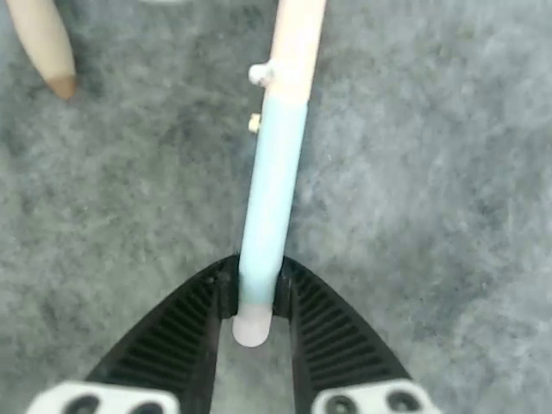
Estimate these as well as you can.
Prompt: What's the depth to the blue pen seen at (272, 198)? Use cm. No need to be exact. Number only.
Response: 10

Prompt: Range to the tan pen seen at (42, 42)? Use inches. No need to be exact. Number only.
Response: 4

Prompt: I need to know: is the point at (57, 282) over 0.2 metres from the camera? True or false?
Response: false

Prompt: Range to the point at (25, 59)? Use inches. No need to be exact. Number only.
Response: 4

